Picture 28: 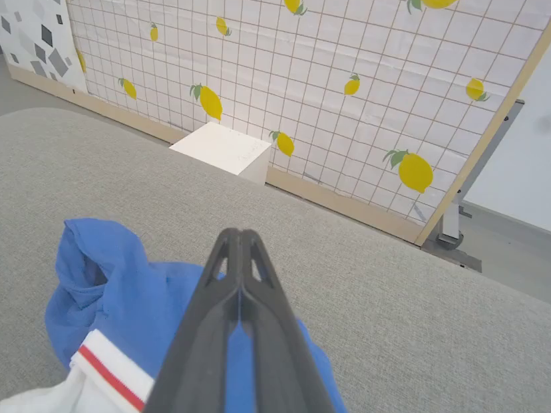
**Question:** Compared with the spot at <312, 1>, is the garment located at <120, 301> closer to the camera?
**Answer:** yes

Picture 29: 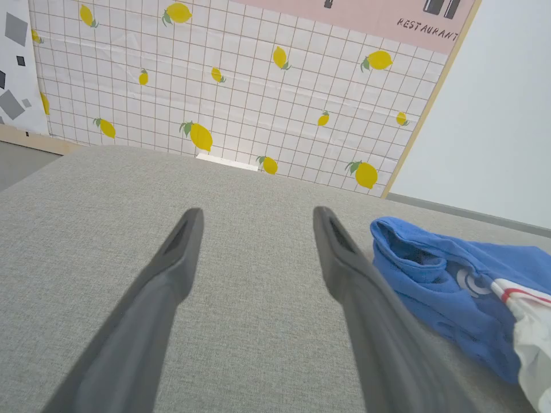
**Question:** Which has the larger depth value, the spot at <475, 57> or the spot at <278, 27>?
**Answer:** spot at <475, 57>

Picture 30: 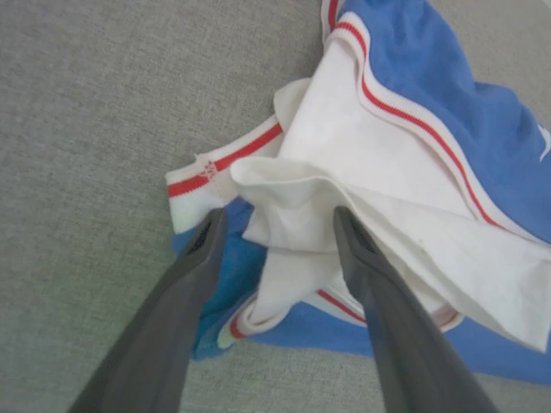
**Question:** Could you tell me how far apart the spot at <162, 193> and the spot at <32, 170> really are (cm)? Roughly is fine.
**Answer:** 4

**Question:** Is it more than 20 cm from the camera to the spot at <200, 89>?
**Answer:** no

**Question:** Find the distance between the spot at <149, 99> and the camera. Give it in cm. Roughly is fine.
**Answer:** 11

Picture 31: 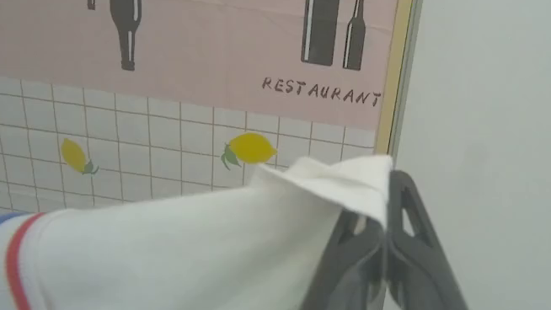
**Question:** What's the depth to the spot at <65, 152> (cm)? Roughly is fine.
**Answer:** 68

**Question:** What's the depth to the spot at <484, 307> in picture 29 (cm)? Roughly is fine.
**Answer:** 24

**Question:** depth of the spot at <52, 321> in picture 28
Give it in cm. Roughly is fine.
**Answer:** 18

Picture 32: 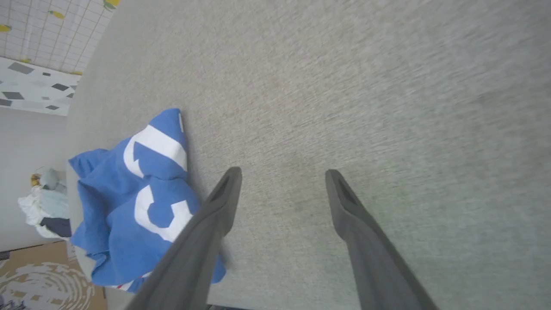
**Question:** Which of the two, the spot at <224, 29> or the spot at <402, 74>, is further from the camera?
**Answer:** spot at <224, 29>

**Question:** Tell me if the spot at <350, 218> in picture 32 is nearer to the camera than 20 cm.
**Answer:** yes

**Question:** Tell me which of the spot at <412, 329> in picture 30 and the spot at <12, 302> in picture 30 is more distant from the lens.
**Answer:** spot at <12, 302> in picture 30

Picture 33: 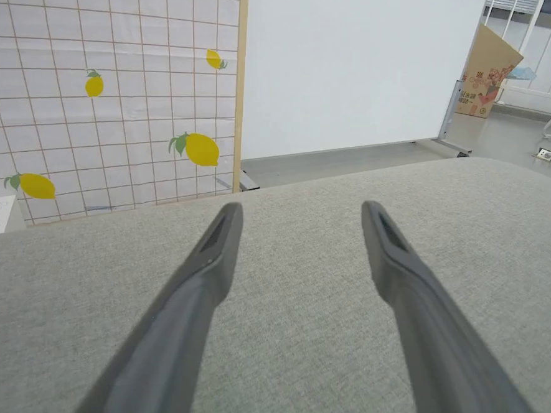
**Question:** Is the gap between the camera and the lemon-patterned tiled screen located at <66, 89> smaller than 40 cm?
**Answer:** no

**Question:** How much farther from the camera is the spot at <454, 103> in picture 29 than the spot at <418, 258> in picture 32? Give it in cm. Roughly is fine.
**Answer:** 87

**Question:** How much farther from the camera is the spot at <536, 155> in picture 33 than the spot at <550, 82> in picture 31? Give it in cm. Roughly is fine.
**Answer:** 100

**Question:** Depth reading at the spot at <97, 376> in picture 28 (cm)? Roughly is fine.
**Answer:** 15

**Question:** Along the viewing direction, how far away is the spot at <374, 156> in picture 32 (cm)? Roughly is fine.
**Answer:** 11

